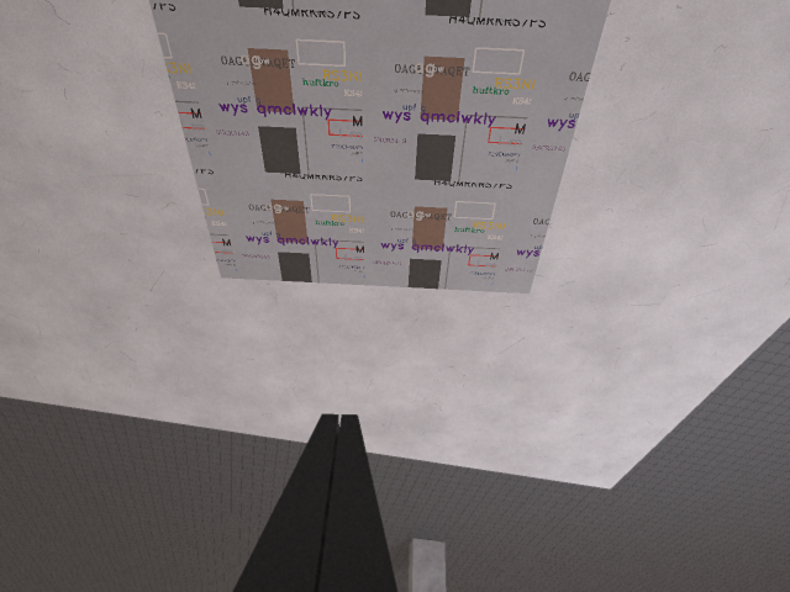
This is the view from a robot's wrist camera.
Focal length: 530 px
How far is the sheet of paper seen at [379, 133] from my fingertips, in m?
0.188 meters
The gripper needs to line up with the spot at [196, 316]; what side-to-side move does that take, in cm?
Left: 13.1 centimeters
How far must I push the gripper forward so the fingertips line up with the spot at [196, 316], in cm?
21.1 centimeters
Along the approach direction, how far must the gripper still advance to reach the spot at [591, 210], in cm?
18.8 centimeters
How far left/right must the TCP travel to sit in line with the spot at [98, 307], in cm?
Left: 20.3 centimeters
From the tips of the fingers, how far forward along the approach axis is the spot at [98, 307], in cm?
21.3 centimeters
